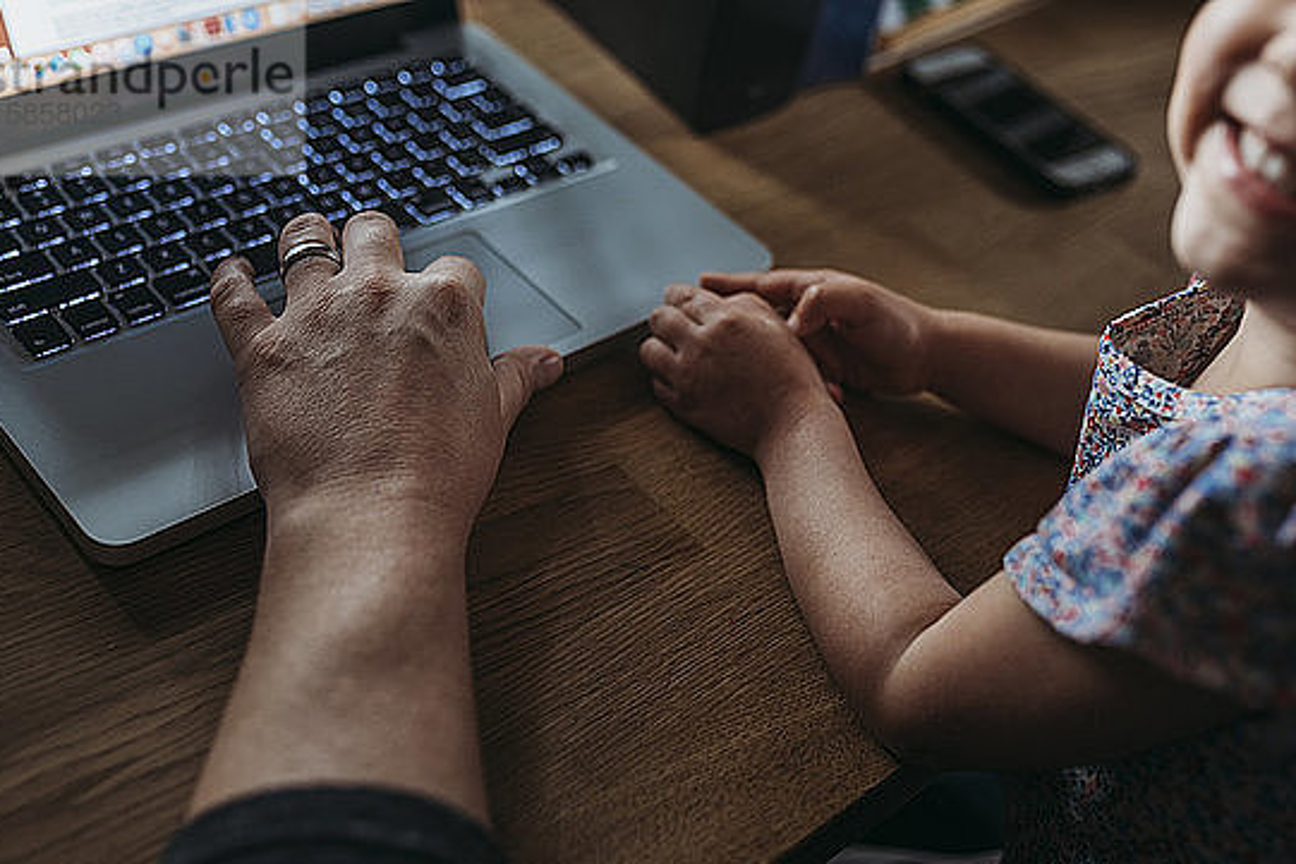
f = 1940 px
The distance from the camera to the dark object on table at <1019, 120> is 85 cm.
